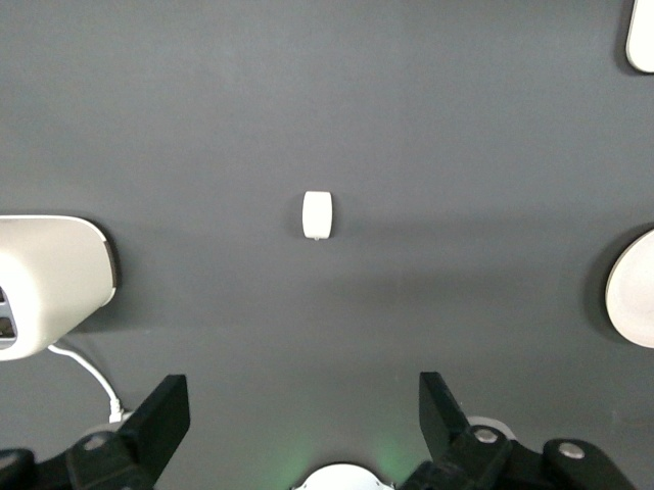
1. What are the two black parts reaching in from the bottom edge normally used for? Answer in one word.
Gripping
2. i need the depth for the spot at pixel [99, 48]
47.9 centimeters
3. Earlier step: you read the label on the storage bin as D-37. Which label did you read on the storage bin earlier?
The label on the storage bin was D-37.
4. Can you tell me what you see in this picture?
Several smooth white objects, some rounded and some boxy, are spread over a plain grey surface, with black gripper fingers at the bottom edge.
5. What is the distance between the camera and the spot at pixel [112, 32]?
47.3 centimeters
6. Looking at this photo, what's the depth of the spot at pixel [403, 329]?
59.6 centimeters
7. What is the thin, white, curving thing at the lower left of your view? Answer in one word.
Cable
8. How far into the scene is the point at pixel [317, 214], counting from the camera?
51.2 centimeters
